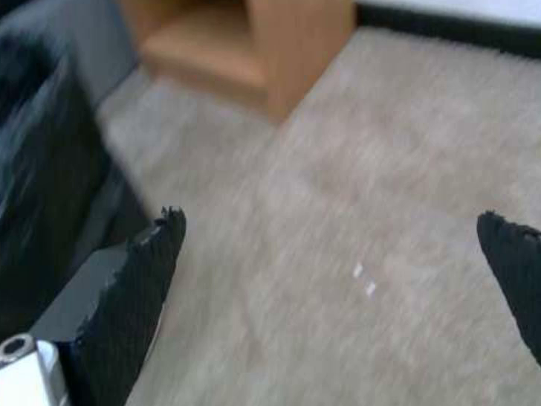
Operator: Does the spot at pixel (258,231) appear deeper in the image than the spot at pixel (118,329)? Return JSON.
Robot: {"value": true}
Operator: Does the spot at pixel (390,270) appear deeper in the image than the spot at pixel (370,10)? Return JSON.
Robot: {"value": false}
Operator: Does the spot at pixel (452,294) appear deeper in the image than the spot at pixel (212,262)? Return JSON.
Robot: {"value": false}
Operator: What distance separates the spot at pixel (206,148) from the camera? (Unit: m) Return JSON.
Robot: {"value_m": 0.700}
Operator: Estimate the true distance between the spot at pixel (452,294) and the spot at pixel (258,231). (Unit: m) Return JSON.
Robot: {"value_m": 0.278}
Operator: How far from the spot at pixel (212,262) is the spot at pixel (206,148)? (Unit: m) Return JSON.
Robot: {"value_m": 0.219}
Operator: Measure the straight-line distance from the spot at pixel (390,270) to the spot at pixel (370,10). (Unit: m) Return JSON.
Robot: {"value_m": 0.516}
